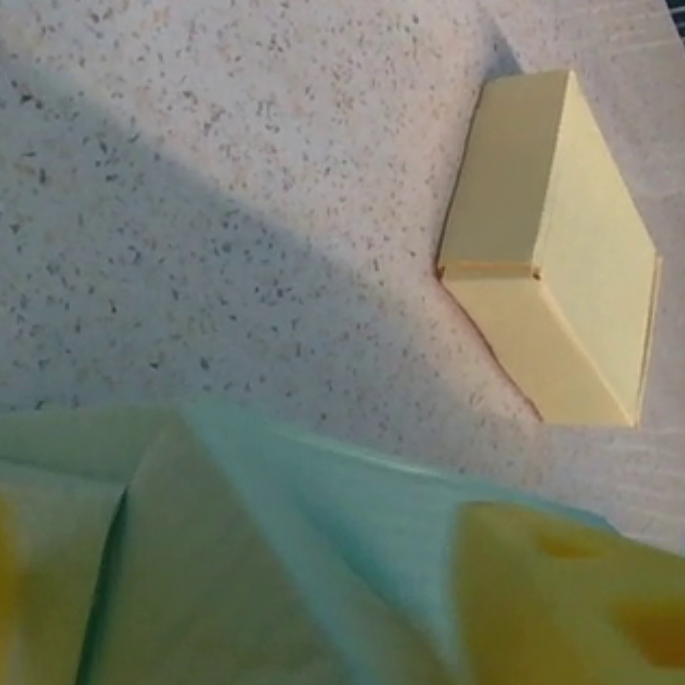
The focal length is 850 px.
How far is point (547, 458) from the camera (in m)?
0.433
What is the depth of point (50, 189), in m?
0.206
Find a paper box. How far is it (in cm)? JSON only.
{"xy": [241, 584], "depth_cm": 8.0}
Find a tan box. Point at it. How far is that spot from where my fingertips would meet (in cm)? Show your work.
Where the fingertips would meet: pixel (230, 542), depth: about 9.3 cm
Tan box: pixel (556, 246), depth: about 33.8 cm
Ahead = object depth - fingertip depth = 33.8 - 9.3 = 24.5 cm
Right of the fingertips: about 13.4 cm
Down from the fingertips: about -2.9 cm
Straight-line distance = sqrt(ahead^2 + right^2 + down^2) = sqrt(24.5^2 + 13.4^2 + (-2.9)^2) = 28.1 cm
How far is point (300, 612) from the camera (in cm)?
7.5
